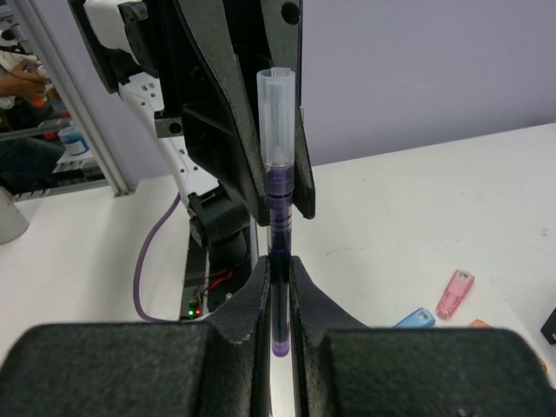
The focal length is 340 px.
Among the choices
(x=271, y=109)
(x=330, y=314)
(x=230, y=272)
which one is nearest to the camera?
(x=330, y=314)

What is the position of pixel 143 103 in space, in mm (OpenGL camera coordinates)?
(-195, 152, -468)

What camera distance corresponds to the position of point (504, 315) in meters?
0.446

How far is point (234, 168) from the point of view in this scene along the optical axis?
0.464 feet

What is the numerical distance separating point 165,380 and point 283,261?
10.4 cm

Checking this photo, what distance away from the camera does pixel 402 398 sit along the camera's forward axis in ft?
0.097

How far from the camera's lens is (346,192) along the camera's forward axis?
68.2 centimetres

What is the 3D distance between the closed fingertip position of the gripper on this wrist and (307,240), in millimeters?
452

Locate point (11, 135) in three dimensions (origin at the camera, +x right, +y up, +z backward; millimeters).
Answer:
(-985, 284, -1217)

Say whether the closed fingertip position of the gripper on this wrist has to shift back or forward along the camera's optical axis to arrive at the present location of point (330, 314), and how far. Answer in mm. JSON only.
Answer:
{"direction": "back", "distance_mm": 66}

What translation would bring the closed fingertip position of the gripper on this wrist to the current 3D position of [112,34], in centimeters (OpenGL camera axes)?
(-20.0, 22.7, -24.5)

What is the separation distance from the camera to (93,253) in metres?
0.640

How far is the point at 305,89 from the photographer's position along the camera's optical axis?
700mm

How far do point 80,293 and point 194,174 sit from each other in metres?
0.306

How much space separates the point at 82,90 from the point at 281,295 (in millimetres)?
689

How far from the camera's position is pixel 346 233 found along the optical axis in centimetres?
59.9

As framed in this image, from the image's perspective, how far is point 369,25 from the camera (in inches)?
25.06

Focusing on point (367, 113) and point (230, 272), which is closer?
point (230, 272)

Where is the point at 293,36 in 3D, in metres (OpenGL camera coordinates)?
(0.003, 0.071, -0.136)

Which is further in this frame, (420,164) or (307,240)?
(420,164)

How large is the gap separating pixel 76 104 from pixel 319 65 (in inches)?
18.60

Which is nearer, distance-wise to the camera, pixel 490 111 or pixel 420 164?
pixel 420 164

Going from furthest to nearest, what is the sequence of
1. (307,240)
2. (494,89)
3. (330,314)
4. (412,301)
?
(494,89), (307,240), (412,301), (330,314)

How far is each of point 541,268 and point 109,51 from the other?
673mm

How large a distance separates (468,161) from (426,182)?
4.67 inches

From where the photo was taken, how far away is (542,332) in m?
0.419

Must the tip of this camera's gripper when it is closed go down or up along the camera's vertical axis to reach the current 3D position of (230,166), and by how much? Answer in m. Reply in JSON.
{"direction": "up", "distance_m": 0.038}
